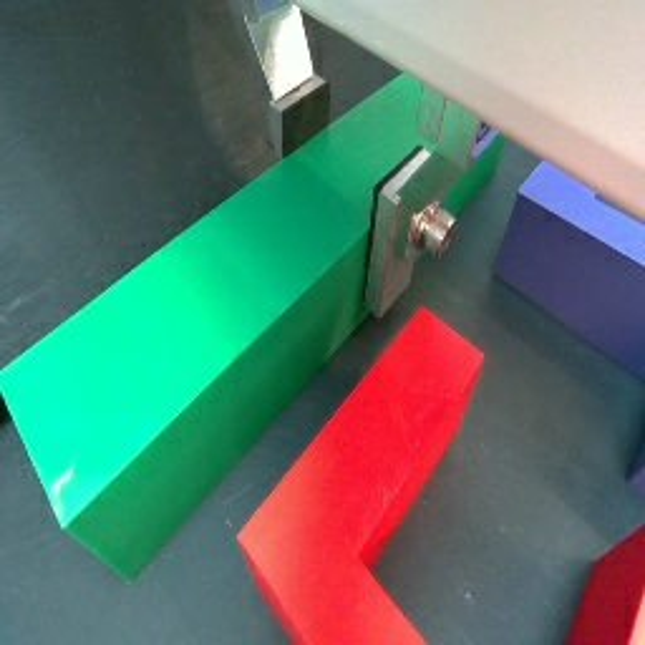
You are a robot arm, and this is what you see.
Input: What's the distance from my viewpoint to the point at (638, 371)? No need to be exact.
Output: About 13 cm.
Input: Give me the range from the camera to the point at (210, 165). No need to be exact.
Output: Estimated at 16 cm.
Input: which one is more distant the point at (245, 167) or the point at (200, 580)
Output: I'd go with the point at (245, 167).
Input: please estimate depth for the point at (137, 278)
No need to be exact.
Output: About 12 cm from the camera.
